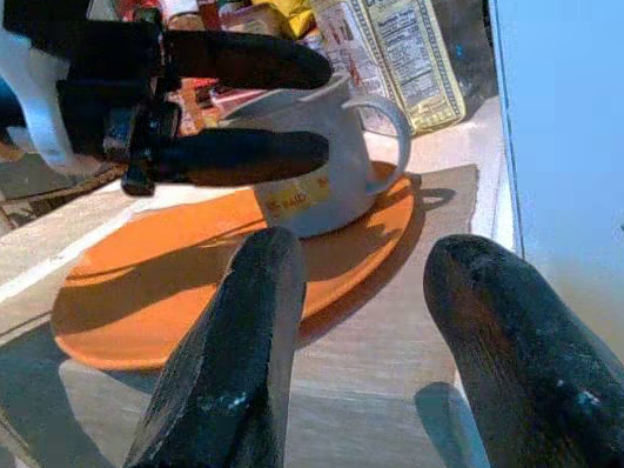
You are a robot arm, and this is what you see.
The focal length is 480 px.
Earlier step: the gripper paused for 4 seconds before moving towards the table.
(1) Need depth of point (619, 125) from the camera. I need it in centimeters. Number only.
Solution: 9.2
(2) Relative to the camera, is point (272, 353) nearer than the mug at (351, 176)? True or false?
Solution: True
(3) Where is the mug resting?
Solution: on the orange plate
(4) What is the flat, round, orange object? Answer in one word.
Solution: Plate
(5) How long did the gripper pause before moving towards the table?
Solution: The gripper paused for 4 seconds.
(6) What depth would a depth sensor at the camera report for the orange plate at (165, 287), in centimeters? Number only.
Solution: 25.9
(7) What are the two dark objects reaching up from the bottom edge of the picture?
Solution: They are the fingers of a gripper.
